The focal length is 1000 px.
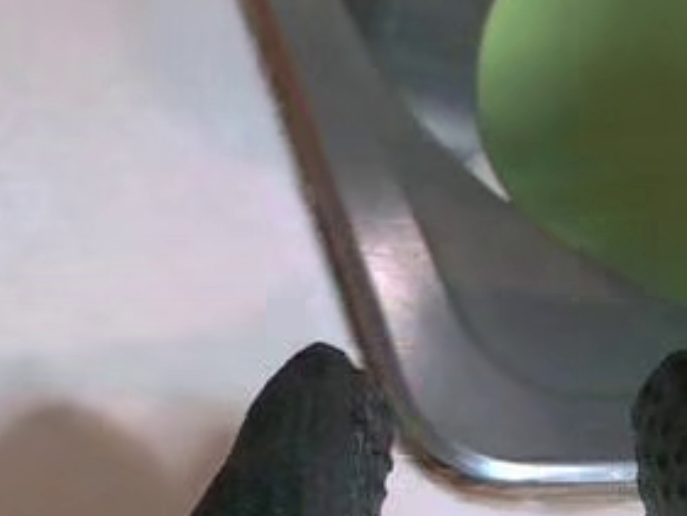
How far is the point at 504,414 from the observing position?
16.7cm

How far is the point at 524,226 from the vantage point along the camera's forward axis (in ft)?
0.724

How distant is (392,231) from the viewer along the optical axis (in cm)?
19.8

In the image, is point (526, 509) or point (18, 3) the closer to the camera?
point (526, 509)

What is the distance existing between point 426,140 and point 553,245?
40 millimetres

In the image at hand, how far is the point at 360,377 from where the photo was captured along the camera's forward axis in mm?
97

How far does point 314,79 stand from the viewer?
9.30 inches

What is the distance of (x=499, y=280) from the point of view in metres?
0.199

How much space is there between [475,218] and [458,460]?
73 millimetres

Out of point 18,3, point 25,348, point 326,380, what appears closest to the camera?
point 326,380

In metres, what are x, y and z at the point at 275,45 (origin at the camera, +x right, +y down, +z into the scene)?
(-0.016, -0.051, 0.248)

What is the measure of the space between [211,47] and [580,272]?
0.100 metres

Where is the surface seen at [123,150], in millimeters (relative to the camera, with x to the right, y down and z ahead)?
(-41, -20, 194)

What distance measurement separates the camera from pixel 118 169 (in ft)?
0.620

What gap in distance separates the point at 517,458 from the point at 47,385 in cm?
7.4

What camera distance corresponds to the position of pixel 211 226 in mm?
186

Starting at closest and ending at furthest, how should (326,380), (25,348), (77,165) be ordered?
(326,380) → (25,348) → (77,165)

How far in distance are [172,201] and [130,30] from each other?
0.063 m

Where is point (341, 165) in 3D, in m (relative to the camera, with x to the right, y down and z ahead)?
(0.000, -0.019, 0.210)

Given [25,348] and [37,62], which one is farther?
[37,62]

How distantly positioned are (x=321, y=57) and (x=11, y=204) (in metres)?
0.100

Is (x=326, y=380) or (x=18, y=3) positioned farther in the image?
(x=18, y=3)

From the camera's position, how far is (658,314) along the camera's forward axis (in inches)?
8.29
